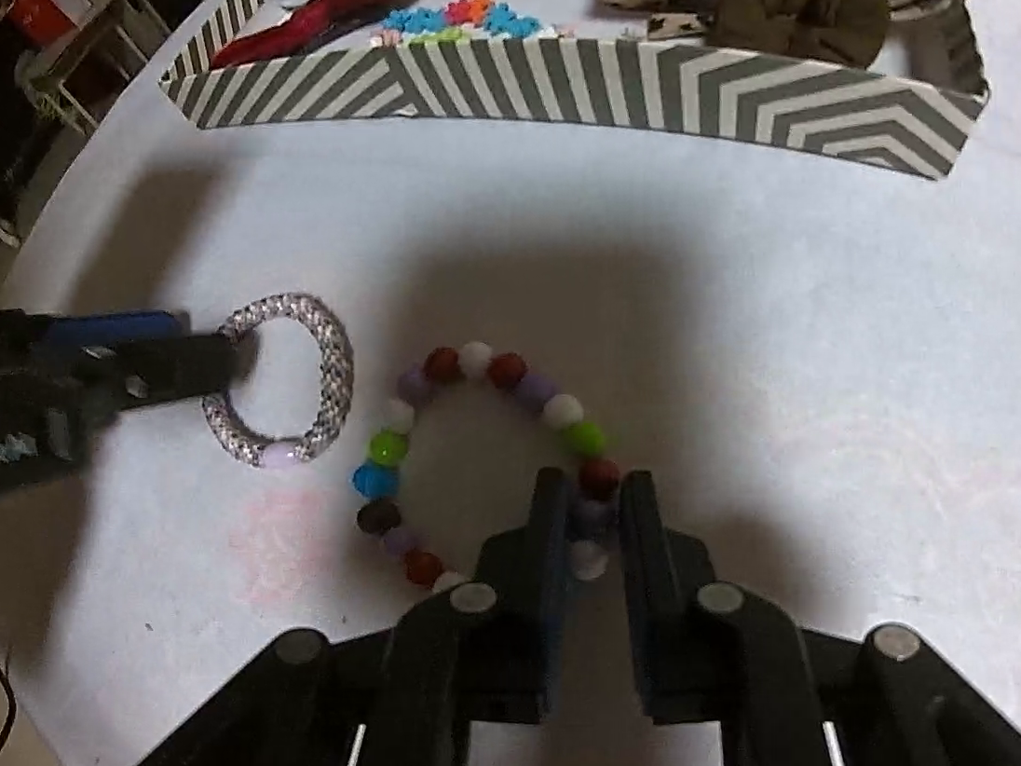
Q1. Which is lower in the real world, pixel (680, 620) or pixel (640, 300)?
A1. pixel (640, 300)

